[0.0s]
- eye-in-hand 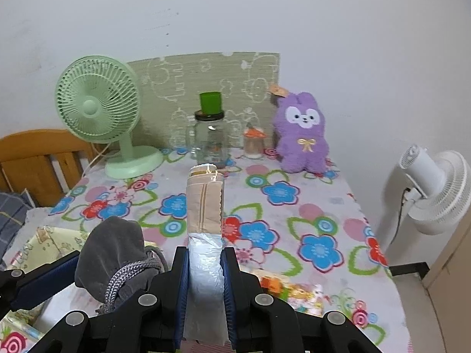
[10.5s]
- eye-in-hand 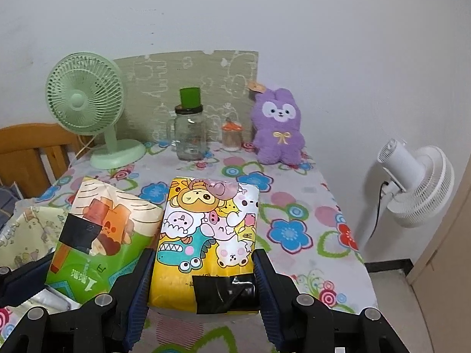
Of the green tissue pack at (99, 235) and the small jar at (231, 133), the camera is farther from the small jar.
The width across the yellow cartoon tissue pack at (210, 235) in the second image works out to 5 cm.
